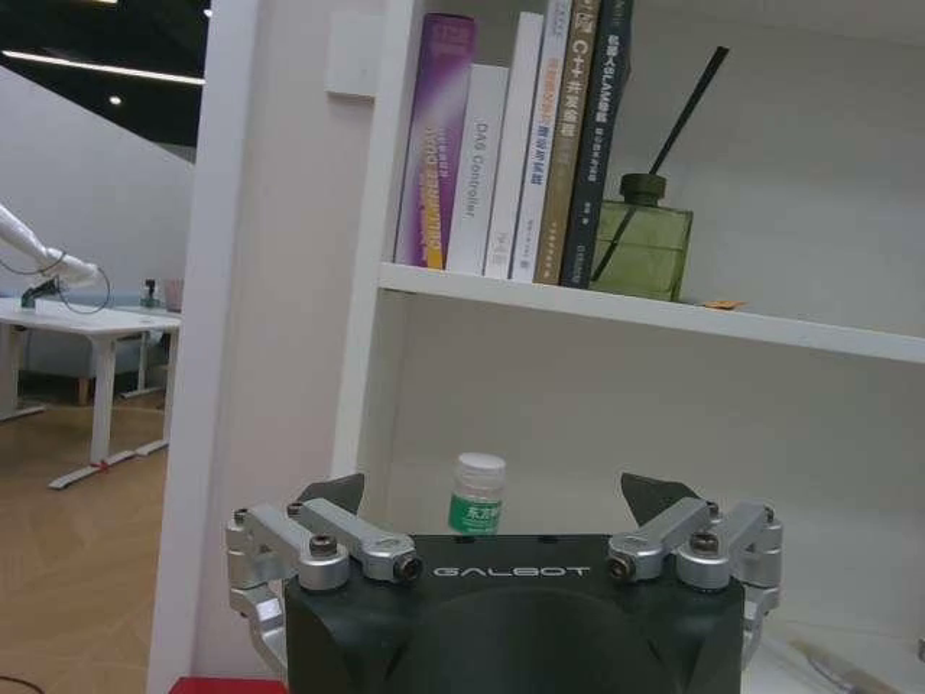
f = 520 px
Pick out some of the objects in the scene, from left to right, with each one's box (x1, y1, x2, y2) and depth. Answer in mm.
- purple book: [395, 13, 476, 269], 392 mm
- white book: [447, 65, 509, 275], 396 mm
- white bottle green label: [449, 494, 502, 535], 383 mm
- white book: [484, 13, 543, 279], 389 mm
- white book: [510, 0, 572, 282], 394 mm
- brown book: [535, 0, 600, 285], 386 mm
- black book: [559, 0, 633, 288], 388 mm
- green glass diffuser bottle: [591, 174, 692, 301], 449 mm
- black reed stick: [591, 46, 730, 280], 456 mm

